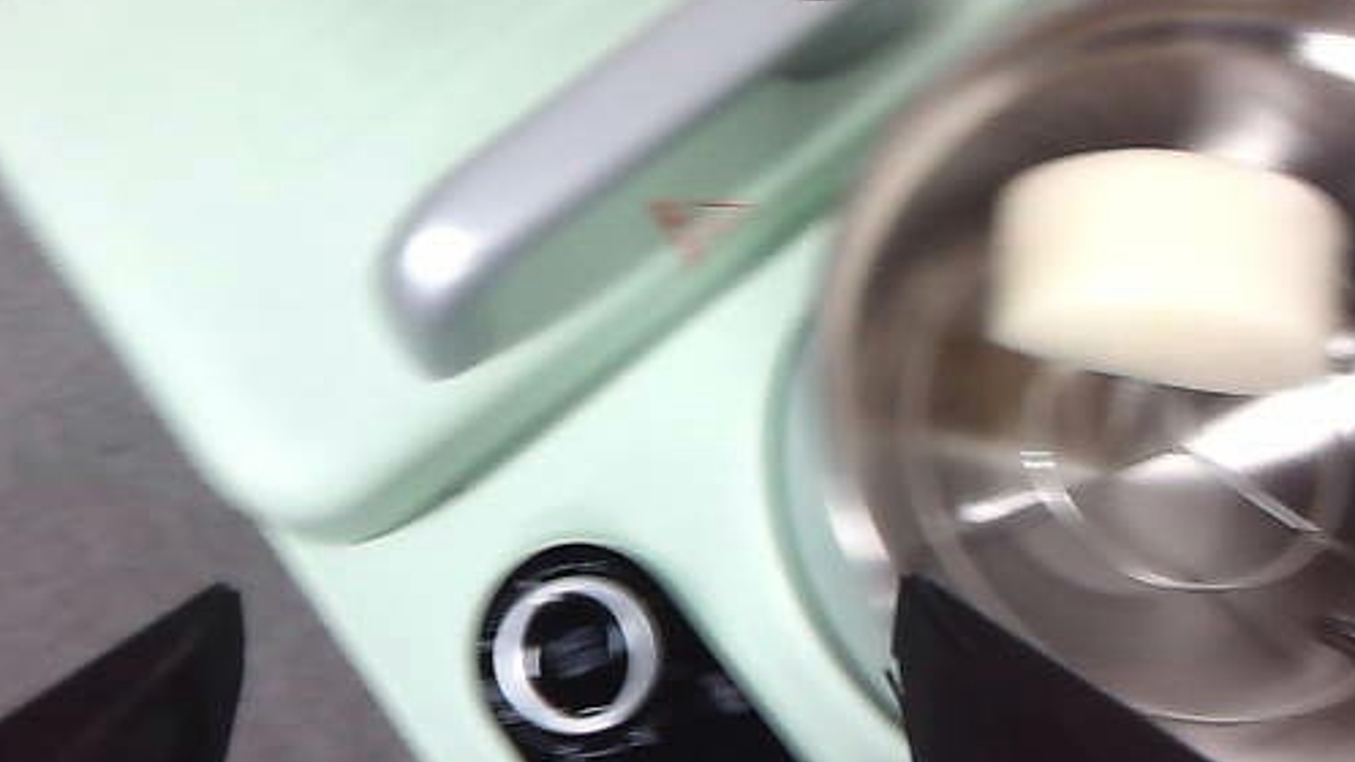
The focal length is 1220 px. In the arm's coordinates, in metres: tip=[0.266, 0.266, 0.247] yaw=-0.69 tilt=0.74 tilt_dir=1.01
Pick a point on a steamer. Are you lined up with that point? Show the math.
Steamer: pixel (847, 393)
Where the gripper would land if lowered straight down: (636, 714)
Error right in the image ≈ 0.040 m
Error up in the image ≈ 0.049 m
Image right, in the arm's axes = (cos(yaw), sin(yaw)) = (cos(-0.69), sin(-0.69)) = (0.771, -0.637)
Image up, in the arm's axes = (-sin(yaw), cos(yaw)) = (0.637, 0.771)
Move = error right × image right + error up × image up = 0.040 × (0.771, -0.637) + 0.049 × (0.637, 0.771) = (0.062, 0.012) m
Goal = tip + move = (0.266, 0.266) + (0.062, 0.012) = (0.328, 0.278) m
Distance to move = √(0.062² + 0.012²) = 0.063 m
Lined up (within 0.02 m)? 0.063 ≥ 0.02, so no
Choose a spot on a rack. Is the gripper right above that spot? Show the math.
Rack: pixel (1163, 502)
Where the gripper would land if lowered straight down: (636, 714)
Error right in the image ≈ 0.107 m
Error up in the image ≈ 0.042 m
Image right, in the arm's axes = (cos(yaw), sin(yaw)) = (cos(-0.69), sin(-0.69)) = (0.771, -0.637)
Image up, in the arm's axes = (-sin(yaw), cos(yaw)) = (0.637, 0.771)
Move = error right × image right + error up × image up = 0.107 × (0.771, -0.637) + 0.042 × (0.637, 0.771) = (0.109, -0.036) m
Goal = tip + move = (0.266, 0.266) + (0.109, -0.036) = (0.375, 0.230) m
Distance to move = √(0.109² + (-0.036)²) = 0.115 m
Lined up (within 0.02 m)? 0.115 ≥ 0.02, so no
